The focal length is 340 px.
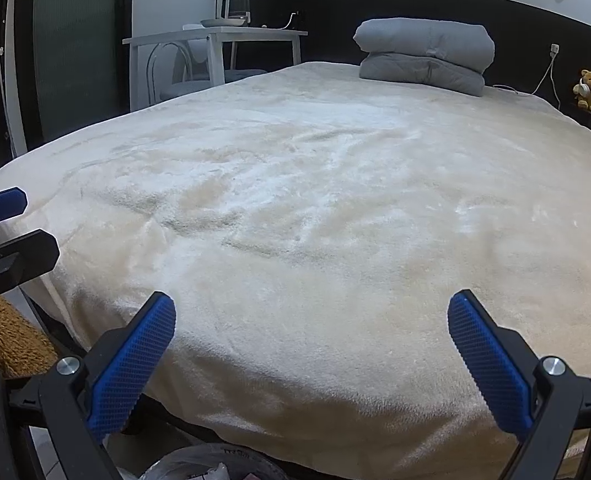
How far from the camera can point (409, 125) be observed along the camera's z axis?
64.4 cm

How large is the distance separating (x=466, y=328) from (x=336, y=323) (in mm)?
160

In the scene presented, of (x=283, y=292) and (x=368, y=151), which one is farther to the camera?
(x=368, y=151)

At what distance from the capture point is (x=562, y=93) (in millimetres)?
1421

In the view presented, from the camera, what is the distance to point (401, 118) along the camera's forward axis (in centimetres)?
70.5

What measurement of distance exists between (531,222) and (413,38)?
4.454 ft

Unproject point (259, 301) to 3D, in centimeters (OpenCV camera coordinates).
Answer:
(-3.0, 5.0, 27.4)

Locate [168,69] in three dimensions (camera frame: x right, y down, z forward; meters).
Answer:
(-0.714, -0.924, 1.607)

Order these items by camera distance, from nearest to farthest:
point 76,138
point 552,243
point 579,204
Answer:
point 552,243 < point 579,204 < point 76,138

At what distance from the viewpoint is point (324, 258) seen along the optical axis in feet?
0.991

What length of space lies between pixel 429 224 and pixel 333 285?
0.126 m

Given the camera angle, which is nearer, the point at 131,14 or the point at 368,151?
the point at 368,151

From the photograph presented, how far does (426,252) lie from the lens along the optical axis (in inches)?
11.52

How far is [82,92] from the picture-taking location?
1276 mm

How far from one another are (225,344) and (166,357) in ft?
0.214

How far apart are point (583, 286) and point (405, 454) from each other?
0.228m

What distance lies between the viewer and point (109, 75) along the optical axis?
1389 millimetres

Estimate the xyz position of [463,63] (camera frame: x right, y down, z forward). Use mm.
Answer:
(783, -805, 1272)

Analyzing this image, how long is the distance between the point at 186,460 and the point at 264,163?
0.473 meters

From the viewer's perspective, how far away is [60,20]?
995 mm

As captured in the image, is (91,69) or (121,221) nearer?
(121,221)

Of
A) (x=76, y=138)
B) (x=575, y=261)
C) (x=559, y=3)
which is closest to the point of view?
(x=575, y=261)

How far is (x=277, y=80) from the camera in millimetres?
1211
